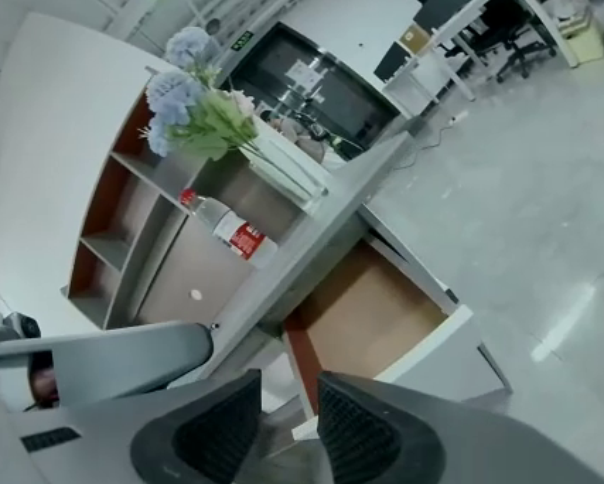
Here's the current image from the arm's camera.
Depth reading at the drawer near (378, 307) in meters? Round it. It's about 0.3 metres away.
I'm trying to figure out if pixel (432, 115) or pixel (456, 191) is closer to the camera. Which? It looks like pixel (456, 191) is nearer.
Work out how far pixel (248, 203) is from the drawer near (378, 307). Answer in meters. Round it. Close to 0.5 metres.
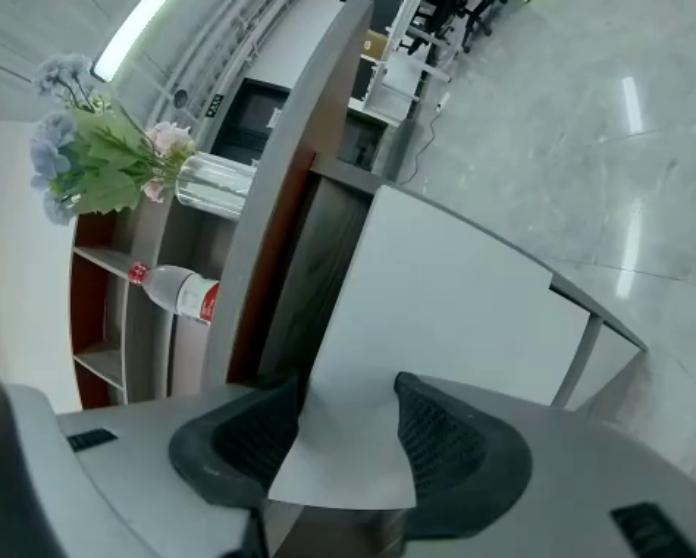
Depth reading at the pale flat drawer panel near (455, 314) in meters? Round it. It's about 0.1 metres away.
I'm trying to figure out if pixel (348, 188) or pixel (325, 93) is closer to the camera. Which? It looks like pixel (325, 93) is nearer.
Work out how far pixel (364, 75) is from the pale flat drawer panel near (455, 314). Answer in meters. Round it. Close to 3.2 metres.
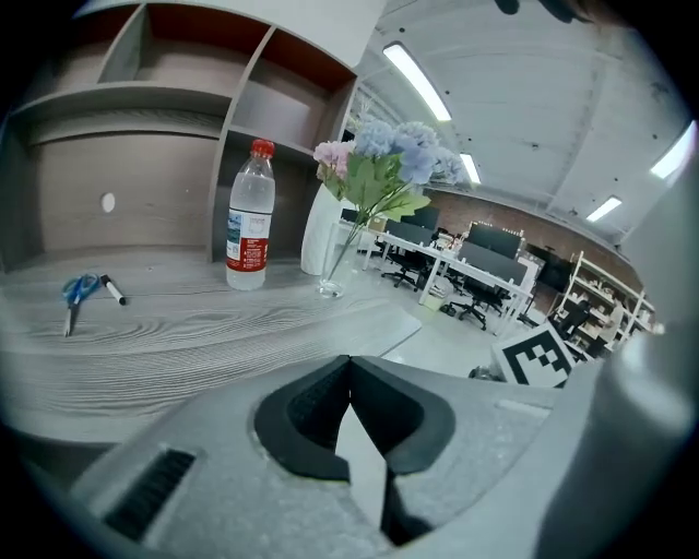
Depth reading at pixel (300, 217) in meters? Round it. It's about 0.5 metres away.
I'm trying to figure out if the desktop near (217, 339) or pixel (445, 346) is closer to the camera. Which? It looks like the desktop near (217, 339) is nearer.
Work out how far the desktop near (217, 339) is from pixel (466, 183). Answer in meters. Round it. Close to 5.9 metres.
